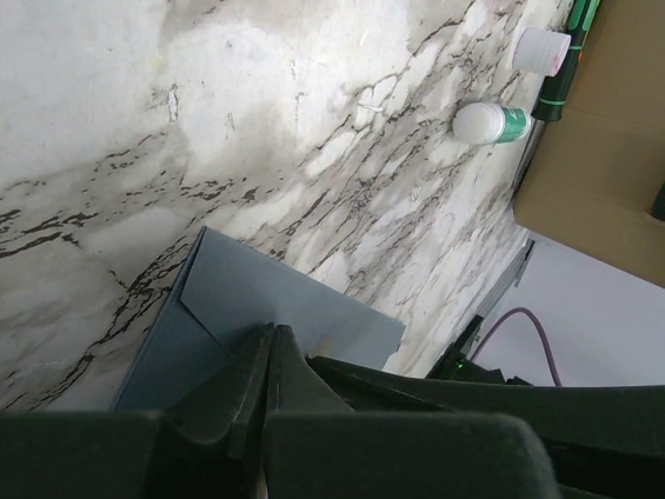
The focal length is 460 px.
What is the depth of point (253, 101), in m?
0.102
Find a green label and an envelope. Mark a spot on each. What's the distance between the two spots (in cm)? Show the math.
Green label: at (517, 120), depth ~ 22.8 cm
Envelope: at (230, 291), depth ~ 12.6 cm
Difference across the image ~ 15.3 cm
Depth difference = 22.8 - 12.6 = 10.2 cm
Distance = sqrt(difference across the image**2 + depth difference**2) = sqrt(15.3**2 + 10.2**2) = 18.4 cm
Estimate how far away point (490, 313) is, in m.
0.707
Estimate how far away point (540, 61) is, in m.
0.235
